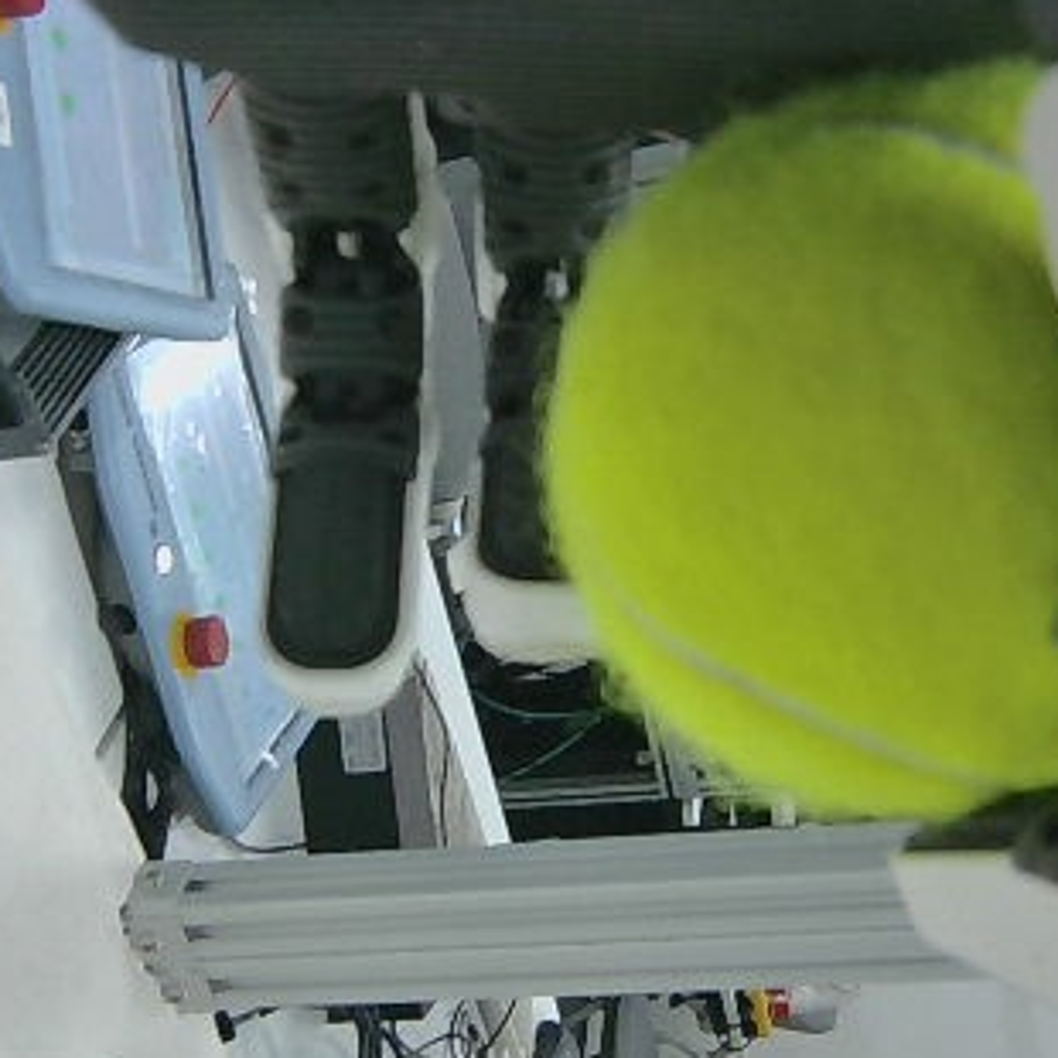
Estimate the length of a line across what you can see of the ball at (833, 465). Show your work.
Real span ≈ 5.0 cm
Endpoints: (752, 122), (916, 816)
Span in pixels = √((916 - 752)² + (816 - 122)²) = 713 px
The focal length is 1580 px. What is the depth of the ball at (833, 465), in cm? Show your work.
Depth = focal length · real span / span in pixels = 1580 · 5.0 / 713 = 11.1 cm
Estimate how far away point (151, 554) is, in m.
0.830
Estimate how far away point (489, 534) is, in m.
0.186
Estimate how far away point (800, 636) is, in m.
0.109
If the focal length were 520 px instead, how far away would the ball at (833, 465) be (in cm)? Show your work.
Depth = focal length · real span / span in pixels = 520 · 5.0 / 713 = 3.6 cm
